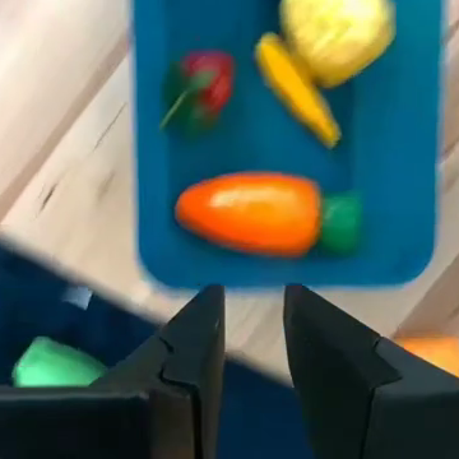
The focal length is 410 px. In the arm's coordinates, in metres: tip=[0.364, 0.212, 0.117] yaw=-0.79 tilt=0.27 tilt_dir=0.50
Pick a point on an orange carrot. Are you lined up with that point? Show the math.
Orange carrot: at (251, 213)
Going straight down, the gripper lands at: (227, 251)
Gap right in the image ≈ 0.010 m
Gap up in the image ≈ 0.020 m
Image right, in the arm's axes = (cos(yaw), sin(yaw)) = (cos(-0.79), sin(-0.79)) = (0.704, -0.710)
Image up, in the arm's axes = (-sin(yaw), cos(yaw)) = (0.710, 0.704)
Move = gap right × image right + gap up × image up = 0.010 × (0.704, -0.710) + 0.020 × (0.710, 0.704) = (0.021, 0.007) m
Target = tip + move = (0.364, 0.212) + (0.021, 0.007) = (0.385, 0.219) m
Distance to move = √(0.021² + 0.007²) = 0.022 m
Lined up (within 0.02 m)? 0.022 ≥ 0.02, so no
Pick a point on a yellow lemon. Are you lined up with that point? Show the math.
Yellow lemon: at (335, 31)
Going straight down, the gripper lands at: (227, 251)
Gap right in the image ≈ 0.046 m
Gap up in the image ≈ 0.100 m
Image right, in the arm's axes = (cos(yaw), sin(yaw)) = (cos(-0.79), sin(-0.79)) = (0.704, -0.710)
Image up, in the arm's axes = (-sin(yaw), cos(yaw)) = (0.710, 0.704)
Move = gap right × image right + gap up × image up = 0.046 × (0.704, -0.710) + 0.100 × (0.710, 0.704) = (0.103, 0.038) m
Target = tip + move = (0.364, 0.212) + (0.103, 0.038) = (0.467, 0.250) m
Distance to move = √(0.103² + 0.038²) = 0.110 m
Lined up (within 0.02 m)? 0.110 ≥ 0.02, so no
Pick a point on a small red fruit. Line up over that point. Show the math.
Small red fruit: at (200, 87)
Going straight down, the gripper lands at: (227, 251)
Gap right in the image ≈ -0.014 m
Gap up in the image ≈ 0.078 m
Image right, in the arm's axes = (cos(yaw), sin(yaw)) = (cos(-0.79), sin(-0.79)) = (0.704, -0.710)
Image up, in the arm's axes = (-sin(yaw), cos(yaw)) = (0.710, 0.704)
Move = gap right × image right + gap up × image up = -0.014 × (0.704, -0.710) + 0.078 × (0.710, 0.704) = (0.046, 0.065) m
Target = tip + move = (0.364, 0.212) + (0.046, 0.065) = (0.410, 0.277) m
Distance to move = √(0.046² + 0.065²) = 0.080 m
Lined up already (within 0.02 m)? 0.080 ≥ 0.02, so no
